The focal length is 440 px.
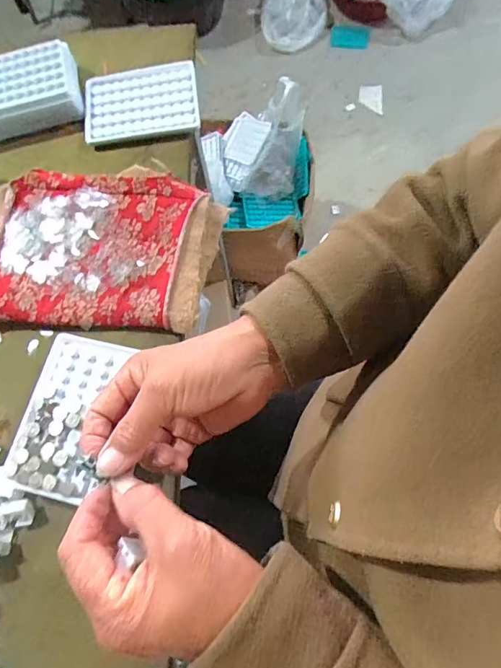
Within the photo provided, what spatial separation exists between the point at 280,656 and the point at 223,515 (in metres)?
0.44

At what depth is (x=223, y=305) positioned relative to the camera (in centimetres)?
105.3

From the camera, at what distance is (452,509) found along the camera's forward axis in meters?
0.18

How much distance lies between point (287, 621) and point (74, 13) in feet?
6.52

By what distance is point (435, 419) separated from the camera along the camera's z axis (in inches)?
7.65

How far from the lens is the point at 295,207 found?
3.298 feet

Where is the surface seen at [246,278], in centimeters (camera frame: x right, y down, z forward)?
(-1.2, -14.6, 115.1)

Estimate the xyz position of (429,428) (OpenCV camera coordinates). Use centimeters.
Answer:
(8.0, 4.2, 19.6)

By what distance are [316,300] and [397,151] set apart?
1344 millimetres

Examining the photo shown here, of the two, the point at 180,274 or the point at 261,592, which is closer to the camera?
the point at 261,592

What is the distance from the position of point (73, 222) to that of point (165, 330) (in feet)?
0.50

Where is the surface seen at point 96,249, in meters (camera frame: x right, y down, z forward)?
(-0.153, -0.085, 0.434)

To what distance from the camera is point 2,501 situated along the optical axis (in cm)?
35.2

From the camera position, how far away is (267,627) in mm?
209

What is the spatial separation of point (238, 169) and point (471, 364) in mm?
850

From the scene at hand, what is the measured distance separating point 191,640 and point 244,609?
2.9 cm

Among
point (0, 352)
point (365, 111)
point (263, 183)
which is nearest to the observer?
point (0, 352)

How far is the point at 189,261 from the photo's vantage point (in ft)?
1.38

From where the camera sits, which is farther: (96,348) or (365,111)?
(365,111)

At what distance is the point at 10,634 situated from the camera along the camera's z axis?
13.19 inches

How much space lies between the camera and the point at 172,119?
48.7cm

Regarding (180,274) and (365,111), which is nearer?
(180,274)

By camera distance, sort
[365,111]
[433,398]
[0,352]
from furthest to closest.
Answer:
[365,111] > [0,352] > [433,398]
